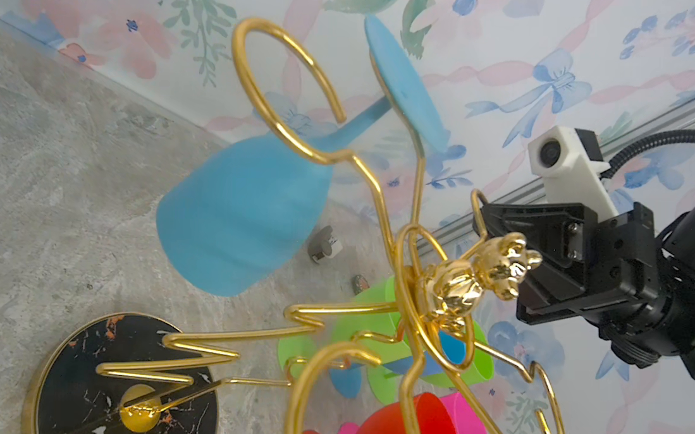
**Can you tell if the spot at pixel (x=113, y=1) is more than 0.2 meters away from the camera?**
Yep

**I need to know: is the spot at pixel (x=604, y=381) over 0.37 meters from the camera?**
Yep

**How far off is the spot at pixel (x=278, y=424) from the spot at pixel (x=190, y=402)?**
0.130 meters

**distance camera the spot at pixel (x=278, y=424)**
0.458 meters

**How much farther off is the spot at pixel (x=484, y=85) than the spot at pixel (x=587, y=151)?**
0.312 meters

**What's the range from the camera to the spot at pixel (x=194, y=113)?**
0.572 meters

